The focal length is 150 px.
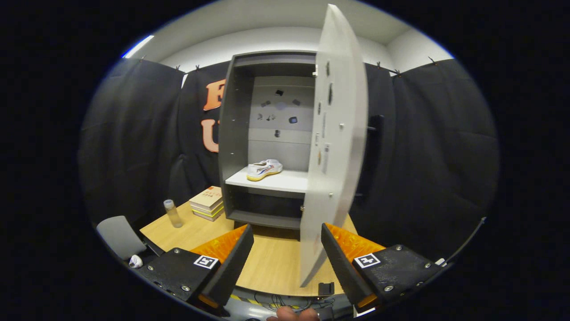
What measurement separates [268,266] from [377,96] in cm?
148.3

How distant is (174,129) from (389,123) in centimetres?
188.3

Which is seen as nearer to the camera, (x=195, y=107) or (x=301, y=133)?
(x=301, y=133)

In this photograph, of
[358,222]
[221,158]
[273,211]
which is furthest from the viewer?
[358,222]

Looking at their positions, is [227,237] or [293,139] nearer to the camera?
[227,237]

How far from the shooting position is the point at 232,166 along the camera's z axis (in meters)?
0.660

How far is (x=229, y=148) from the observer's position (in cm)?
61.6

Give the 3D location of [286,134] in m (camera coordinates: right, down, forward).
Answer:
(-0.014, -0.195, 0.771)

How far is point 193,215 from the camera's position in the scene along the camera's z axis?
0.777 m

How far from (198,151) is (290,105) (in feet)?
3.080

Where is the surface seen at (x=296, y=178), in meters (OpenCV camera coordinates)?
(0.034, 0.063, 0.679)

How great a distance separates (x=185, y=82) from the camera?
97.7cm

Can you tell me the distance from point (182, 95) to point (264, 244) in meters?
1.643

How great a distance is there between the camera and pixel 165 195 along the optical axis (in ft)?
3.220

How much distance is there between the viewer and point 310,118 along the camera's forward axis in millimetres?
737

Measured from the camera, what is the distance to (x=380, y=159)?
3.264 feet

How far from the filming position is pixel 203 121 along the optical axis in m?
1.055

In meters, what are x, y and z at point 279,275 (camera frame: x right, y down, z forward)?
(-0.040, 0.539, 0.455)

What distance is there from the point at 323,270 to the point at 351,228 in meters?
0.347

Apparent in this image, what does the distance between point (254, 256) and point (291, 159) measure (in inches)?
24.24

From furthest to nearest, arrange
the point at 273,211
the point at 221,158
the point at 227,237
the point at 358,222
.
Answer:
the point at 358,222, the point at 273,211, the point at 221,158, the point at 227,237

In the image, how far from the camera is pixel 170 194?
102.9 centimetres

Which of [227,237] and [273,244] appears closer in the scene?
[227,237]
